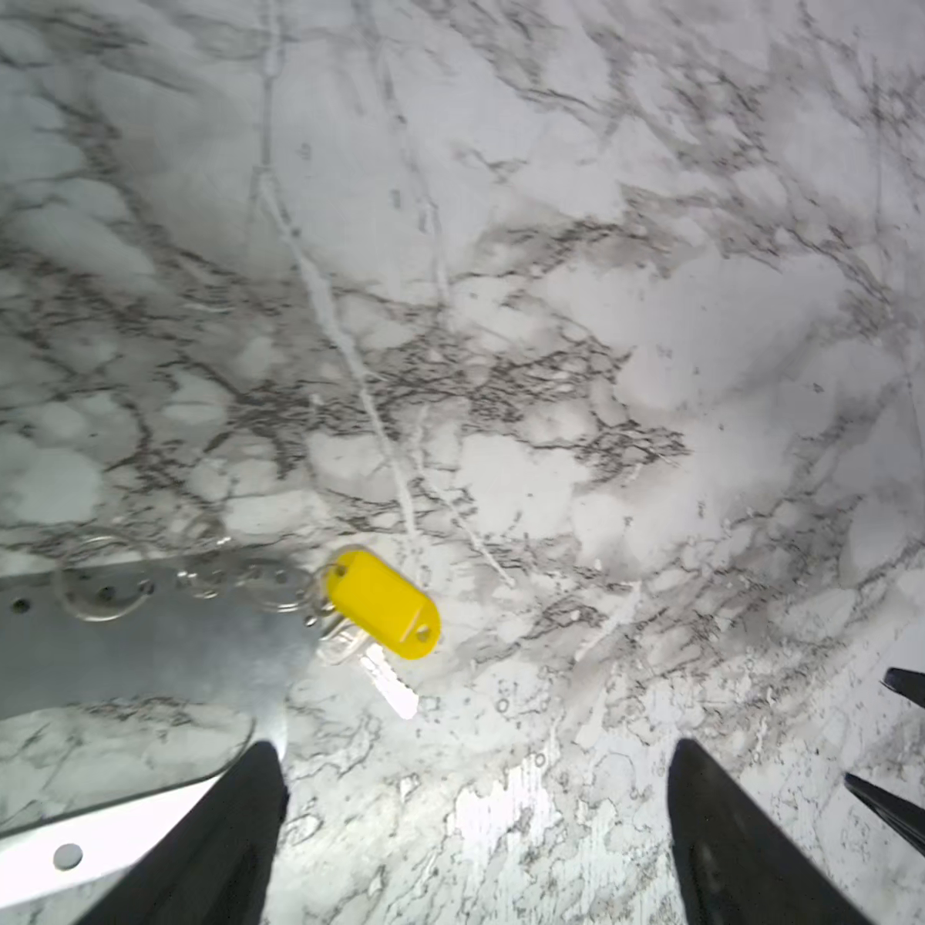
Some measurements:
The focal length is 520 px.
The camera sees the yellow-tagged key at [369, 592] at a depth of 0.186 m.
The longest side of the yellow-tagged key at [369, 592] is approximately 0.049 m.
